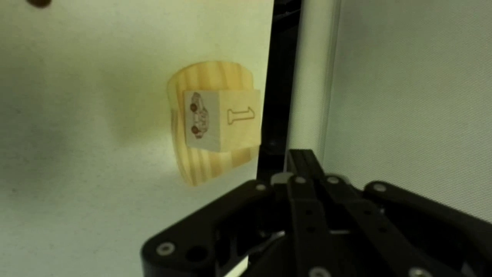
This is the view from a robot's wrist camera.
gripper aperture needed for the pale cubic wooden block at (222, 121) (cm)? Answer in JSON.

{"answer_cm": 4}

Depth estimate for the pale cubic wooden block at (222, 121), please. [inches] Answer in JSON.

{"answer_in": 5}

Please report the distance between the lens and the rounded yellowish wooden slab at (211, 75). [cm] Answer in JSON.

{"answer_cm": 17}

